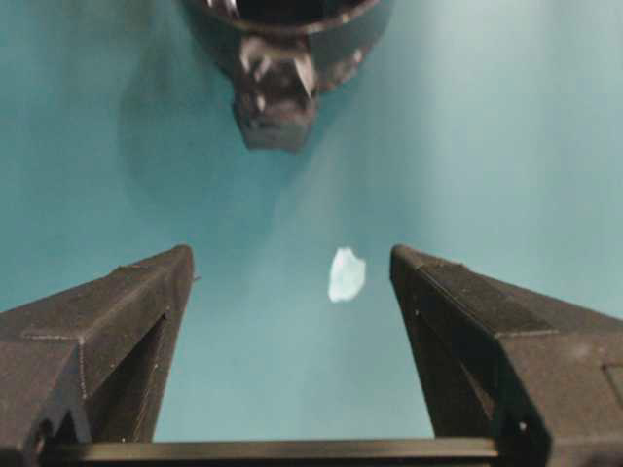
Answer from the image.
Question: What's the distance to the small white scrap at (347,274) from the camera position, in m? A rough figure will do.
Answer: 0.21 m

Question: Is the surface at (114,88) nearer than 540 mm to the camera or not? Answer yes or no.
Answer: yes

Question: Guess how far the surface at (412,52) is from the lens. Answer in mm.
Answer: 220 mm

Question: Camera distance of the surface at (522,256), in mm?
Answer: 209 mm

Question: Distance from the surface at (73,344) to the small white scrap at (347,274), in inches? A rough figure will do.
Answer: 5 in

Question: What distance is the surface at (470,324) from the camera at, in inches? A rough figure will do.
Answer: 4 in

